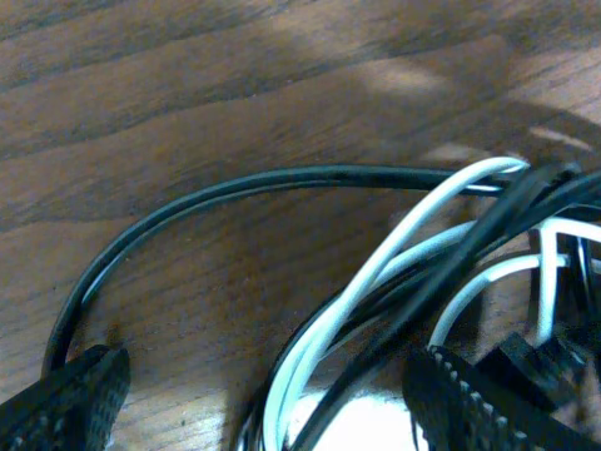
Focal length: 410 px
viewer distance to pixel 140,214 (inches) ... 3.5
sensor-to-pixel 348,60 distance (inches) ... 3.5
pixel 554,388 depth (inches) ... 3.8
